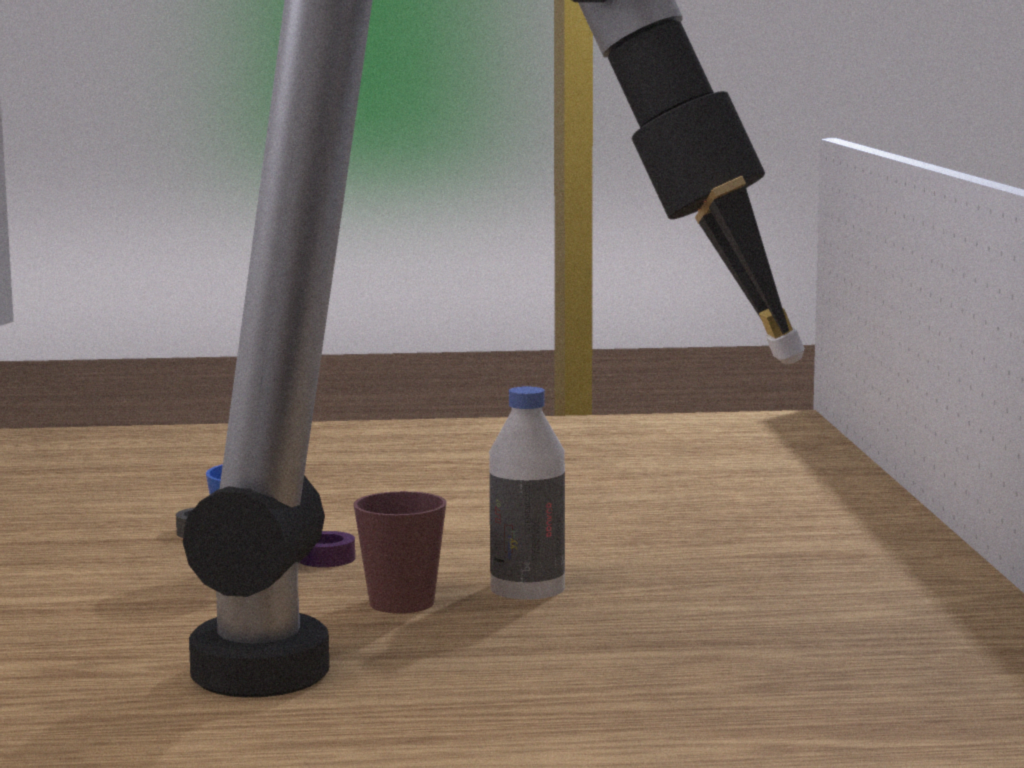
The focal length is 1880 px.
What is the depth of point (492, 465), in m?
1.576
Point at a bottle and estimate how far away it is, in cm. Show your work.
Pixel: (527, 502)
Endpoints: (527, 387), (527, 598)
Span in the image = 598 - 387 = 211 px
Physical span ~ 17.8 cm
Depth = focal length * physical span / span in the image = 1880 * 17.8 / 211 = 158.6 cm
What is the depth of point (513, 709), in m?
1.332
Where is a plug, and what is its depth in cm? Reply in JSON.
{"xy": [780, 341], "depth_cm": 125.0}
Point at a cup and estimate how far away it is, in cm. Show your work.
Pixel: (400, 548)
Endpoints: (361, 552), (439, 552)
Span in the image = 439 - 361 = 78 px
Physical span ~ 6.4 cm
Depth = focal length * physical span / span in the image = 1880 * 6.4 / 78 = 154.3 cm
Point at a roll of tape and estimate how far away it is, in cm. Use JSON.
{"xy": [331, 550], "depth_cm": 167.1}
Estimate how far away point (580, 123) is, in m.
2.930
